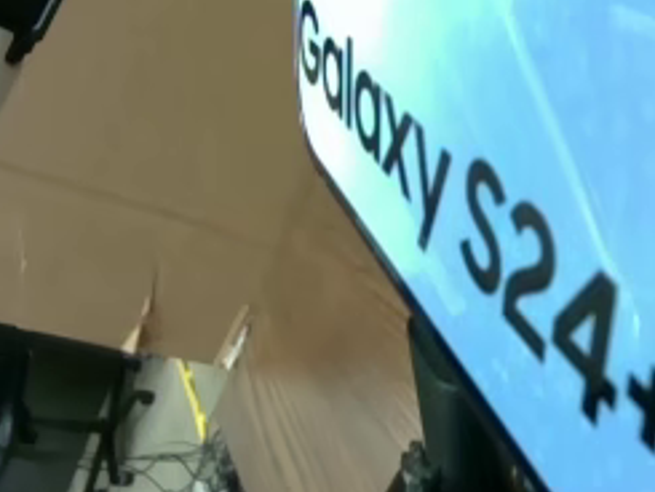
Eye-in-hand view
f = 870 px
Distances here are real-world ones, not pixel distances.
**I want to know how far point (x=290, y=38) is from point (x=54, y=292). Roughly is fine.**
14in

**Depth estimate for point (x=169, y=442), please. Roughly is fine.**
149in

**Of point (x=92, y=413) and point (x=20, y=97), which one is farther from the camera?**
point (x=92, y=413)

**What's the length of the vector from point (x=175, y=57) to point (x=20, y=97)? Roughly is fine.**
6in

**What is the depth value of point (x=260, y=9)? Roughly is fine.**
34in

